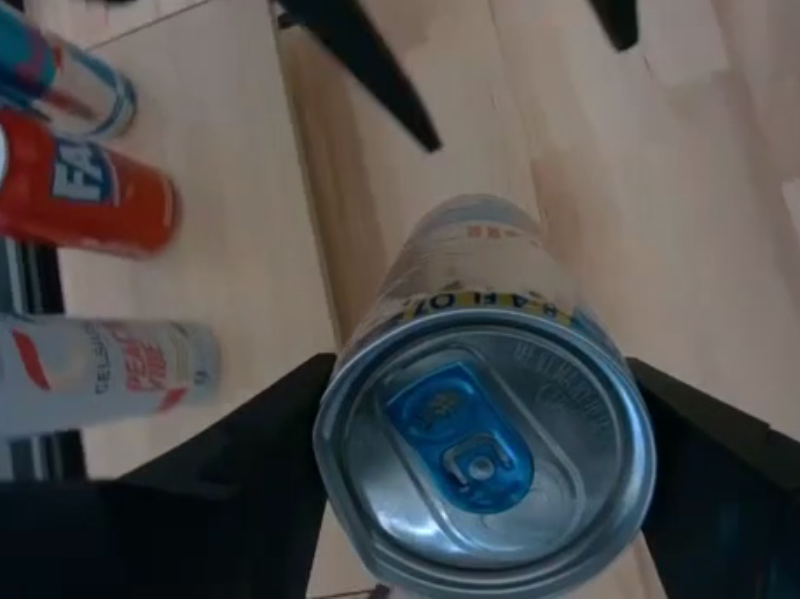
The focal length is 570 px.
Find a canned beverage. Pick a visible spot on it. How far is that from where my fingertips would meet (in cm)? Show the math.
Where the fingertips would meet: at (487, 389), depth ~ 11.0 cm
Canned beverage: at (41, 187), depth ~ 28.1 cm
Forward = object depth - fingertip depth = 28.1 - 11.0 = 17.1 cm
Right of the fingertips ~ -20.8 cm
Down from the fingertips ~ -7.1 cm
Straight-line distance = sqrt(forward**2 + right**2 + down**2) = sqrt(17.1**2 + (-20.8)**2 + (-7.1)**2) = 27.8 cm
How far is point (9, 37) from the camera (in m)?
0.313
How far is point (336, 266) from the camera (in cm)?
40.5
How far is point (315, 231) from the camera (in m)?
0.365
